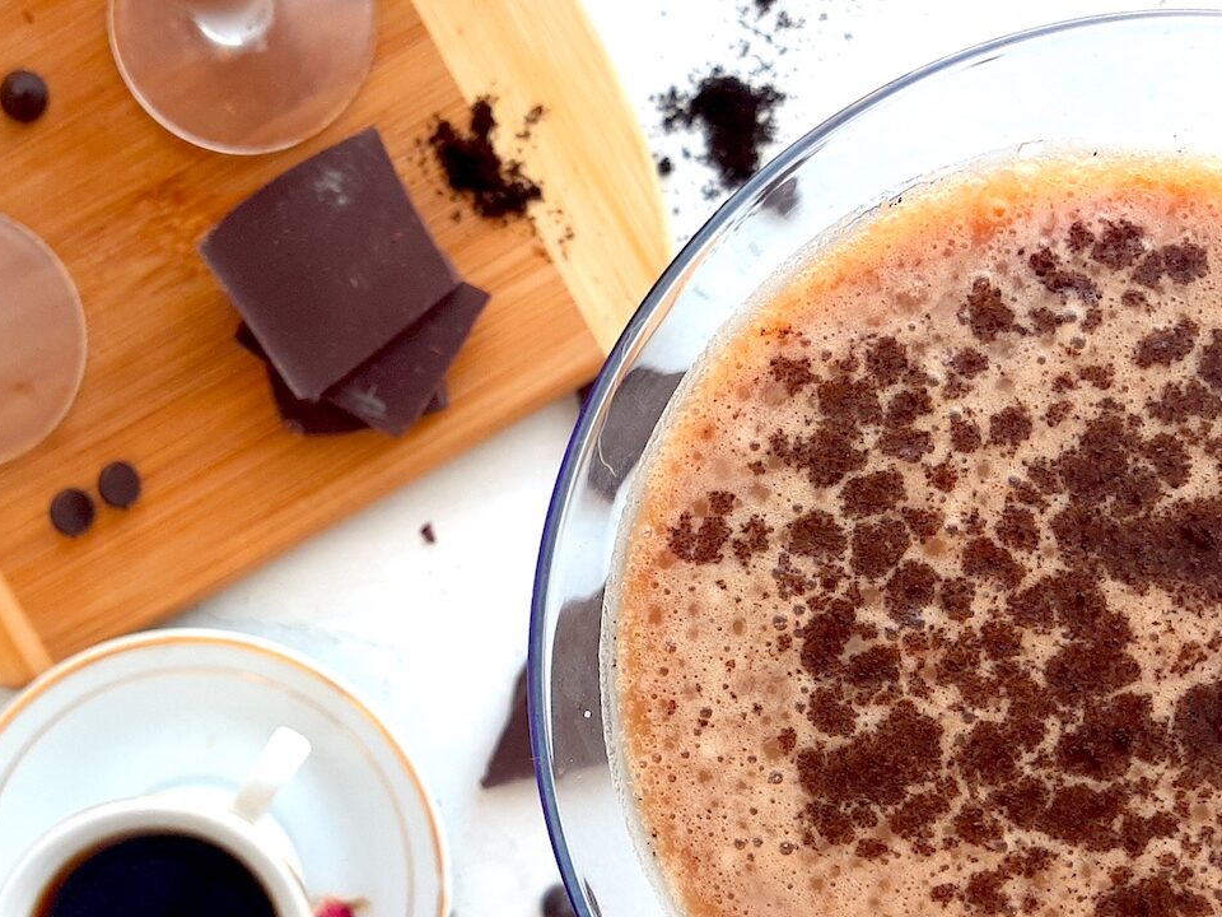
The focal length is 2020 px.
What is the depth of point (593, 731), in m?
0.441
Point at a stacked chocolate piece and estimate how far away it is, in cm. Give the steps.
Location: (343, 293)
Opposite edges: (297, 167), (400, 434)
Size in pixels = √((400 − 297)² + (434 − 167)²) = 286 px
True size ≈ 6.7 cm
Distance from the camera = focal length × true size ÷ size in pixels = 2020 × 6.7 ÷ 286 = 47.3 cm
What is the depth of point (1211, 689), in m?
0.420
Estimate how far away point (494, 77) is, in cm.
48.7
